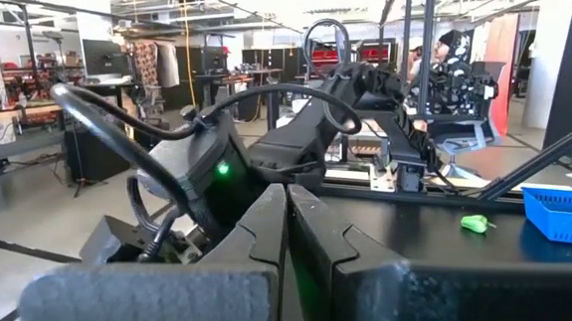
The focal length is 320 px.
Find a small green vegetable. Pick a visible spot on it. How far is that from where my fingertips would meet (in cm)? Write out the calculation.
Where the fingertips would meet: at (288, 201), depth: about 11.0 cm
Small green vegetable: at (476, 223), depth: about 55.6 cm
Ahead = object depth - fingertip depth = 55.6 - 11.0 = 44.6 cm
Right of the fingertips: about 37.0 cm
Down from the fingertips: about 11.7 cm
Straight-line distance = sqrt(ahead^2 + right^2 + down^2) = sqrt(44.6^2 + 37.0^2 + 11.7^2) = 59.1 cm
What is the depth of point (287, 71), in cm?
491.7
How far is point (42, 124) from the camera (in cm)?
363.1
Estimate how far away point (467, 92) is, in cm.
159.7
